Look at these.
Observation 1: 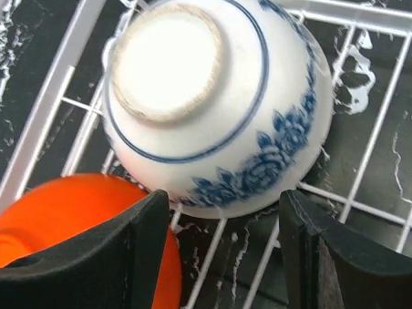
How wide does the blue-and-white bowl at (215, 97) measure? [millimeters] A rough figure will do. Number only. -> 100
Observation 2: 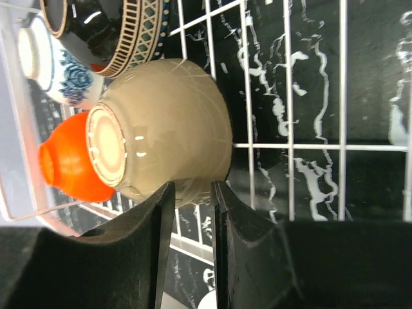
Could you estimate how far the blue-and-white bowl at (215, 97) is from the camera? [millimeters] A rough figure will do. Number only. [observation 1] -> 133
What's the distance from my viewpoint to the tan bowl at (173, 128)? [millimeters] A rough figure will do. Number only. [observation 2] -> 144
